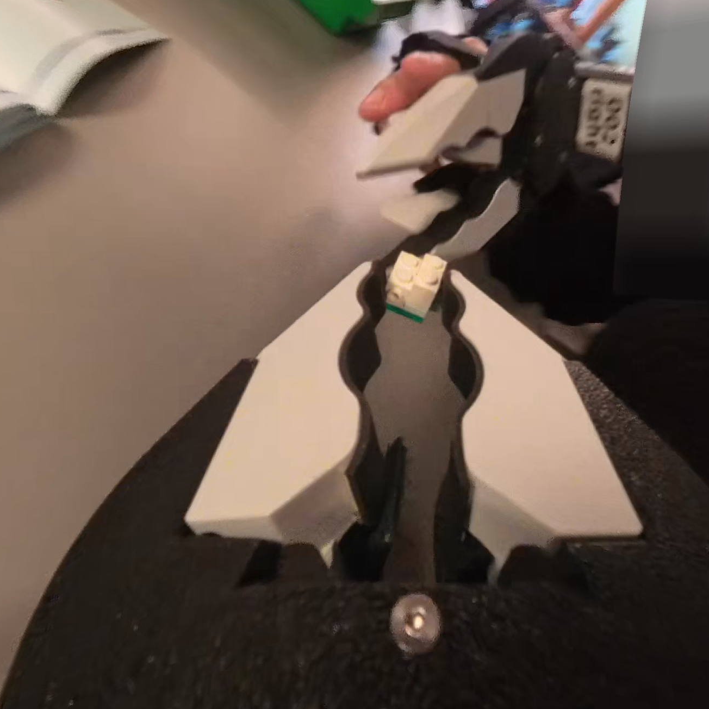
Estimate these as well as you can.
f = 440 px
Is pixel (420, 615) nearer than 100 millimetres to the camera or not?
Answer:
Yes
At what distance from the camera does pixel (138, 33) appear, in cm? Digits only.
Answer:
24.4
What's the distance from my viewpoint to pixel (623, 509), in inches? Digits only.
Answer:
2.5
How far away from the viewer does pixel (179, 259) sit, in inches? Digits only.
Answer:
7.6
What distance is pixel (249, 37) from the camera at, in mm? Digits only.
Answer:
324
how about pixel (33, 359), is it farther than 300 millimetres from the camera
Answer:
No
